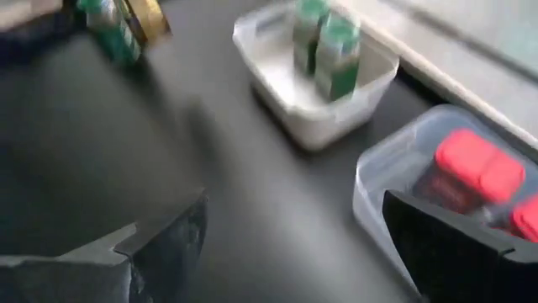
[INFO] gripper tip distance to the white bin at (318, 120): 206 millimeters.
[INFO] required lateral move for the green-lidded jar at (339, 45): Right.
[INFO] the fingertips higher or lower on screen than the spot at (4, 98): Lower.
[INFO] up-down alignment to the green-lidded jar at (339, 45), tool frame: Up 61 millimeters.
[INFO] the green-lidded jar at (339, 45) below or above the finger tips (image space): Above.
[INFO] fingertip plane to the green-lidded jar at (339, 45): 234 millimeters.
